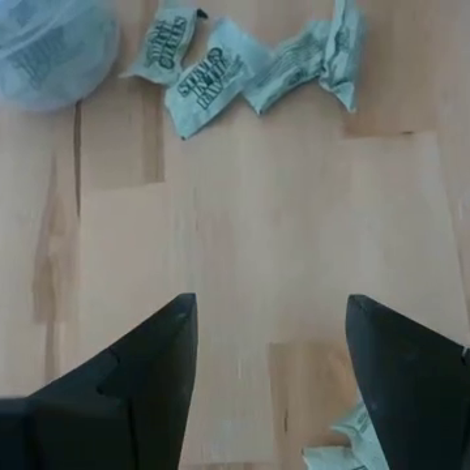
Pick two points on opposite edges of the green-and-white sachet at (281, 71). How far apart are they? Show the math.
Actual span ≈ 5.0 cm
Edge pixels: (245, 98), (325, 41)
Apparent span = √((325 − 245)² + (98 − 41)²) = 98 px
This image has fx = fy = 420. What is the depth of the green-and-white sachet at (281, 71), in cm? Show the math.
Depth = focal length × actual span ÷ apparent span = 420 × 5.0 ÷ 98 = 21.4 cm
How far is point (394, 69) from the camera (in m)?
0.208
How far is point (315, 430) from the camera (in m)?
0.179
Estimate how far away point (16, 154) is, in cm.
22.0
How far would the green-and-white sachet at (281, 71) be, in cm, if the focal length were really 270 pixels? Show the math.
Depth = focal length × actual span ÷ apparent span = 270 × 5.0 ÷ 98 = 13.8 cm
